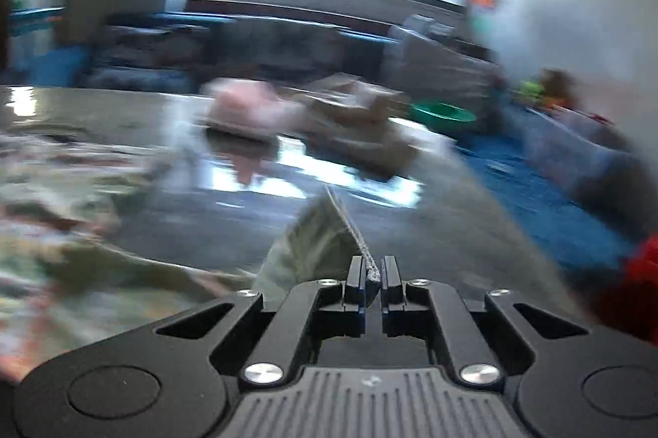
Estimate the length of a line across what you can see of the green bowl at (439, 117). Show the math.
Real span ≈ 30.1 cm
Opposite edges: (410, 108), (470, 127)
Apparent span = √((470 - 410)² + (127 - 108)²) = 63 px
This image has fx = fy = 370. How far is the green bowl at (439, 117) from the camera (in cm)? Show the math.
Depth = focal length · real span / apparent span = 370 · 30.1 / 63 = 176.8 cm
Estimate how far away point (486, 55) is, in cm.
237.4
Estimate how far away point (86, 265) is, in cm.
19.5
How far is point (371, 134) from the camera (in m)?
0.51
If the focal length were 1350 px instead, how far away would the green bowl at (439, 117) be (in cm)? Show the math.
Depth = focal length · real span / apparent span = 1350 · 30.1 / 63 = 645.0 cm
